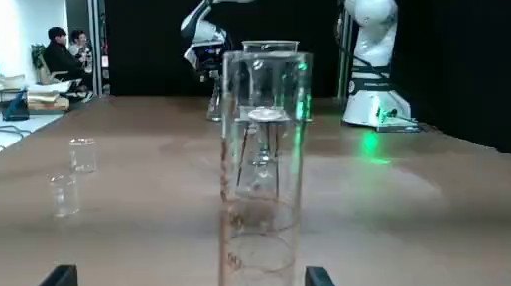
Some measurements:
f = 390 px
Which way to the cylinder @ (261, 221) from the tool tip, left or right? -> Right.
